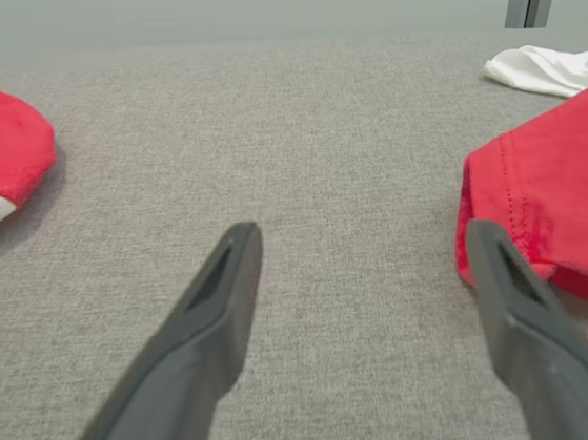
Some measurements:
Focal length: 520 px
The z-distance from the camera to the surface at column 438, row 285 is 19.4 cm.
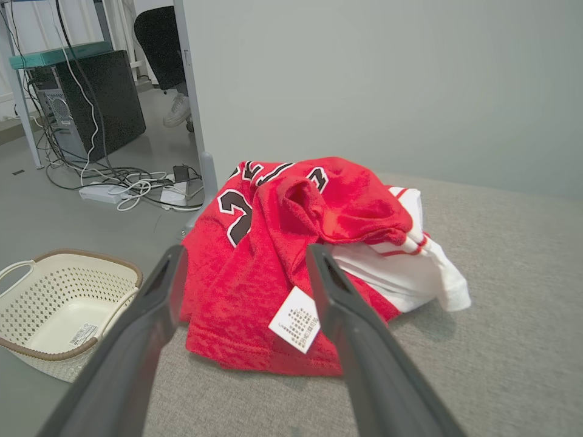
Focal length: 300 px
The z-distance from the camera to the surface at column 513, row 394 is 18.6 cm.
